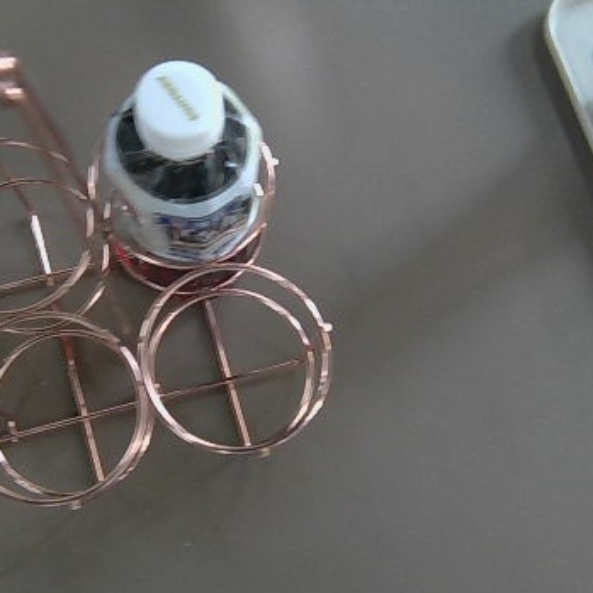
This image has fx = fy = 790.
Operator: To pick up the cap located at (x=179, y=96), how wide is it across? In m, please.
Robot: 0.031
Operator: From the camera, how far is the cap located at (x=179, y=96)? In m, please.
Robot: 0.271
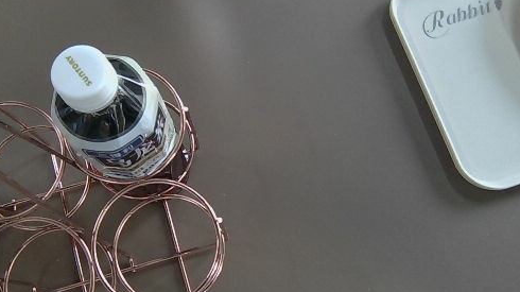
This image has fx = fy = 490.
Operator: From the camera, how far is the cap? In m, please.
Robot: 0.246
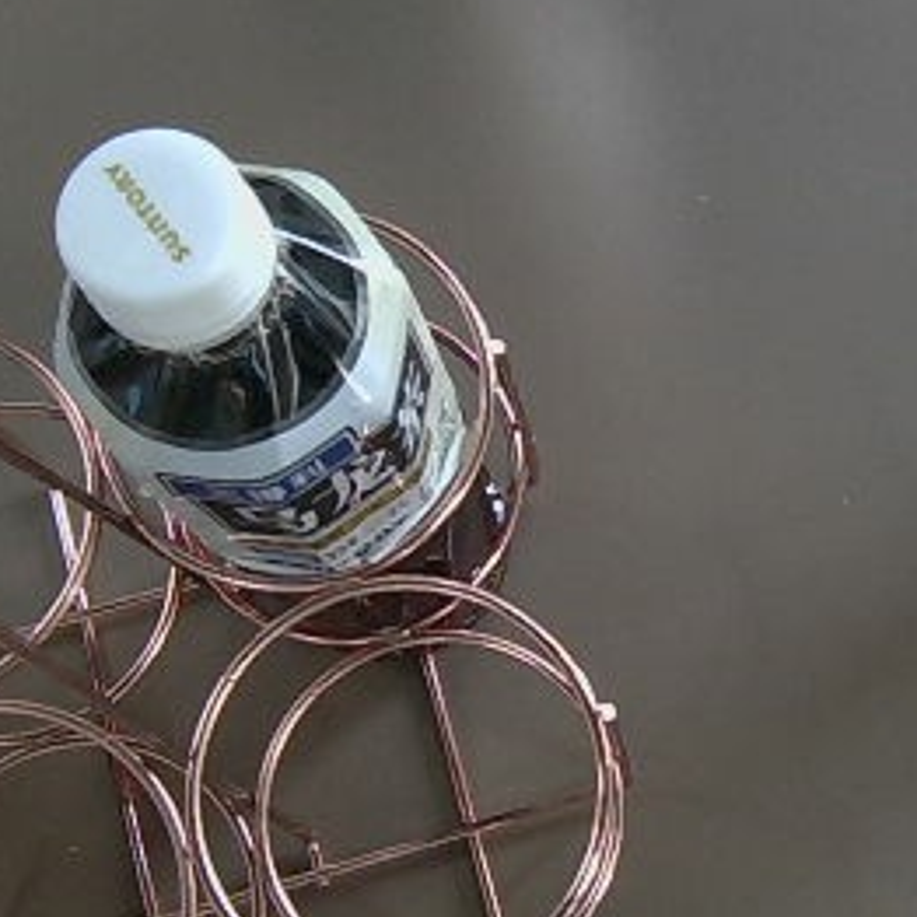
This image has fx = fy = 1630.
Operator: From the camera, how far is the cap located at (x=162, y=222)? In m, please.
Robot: 0.247
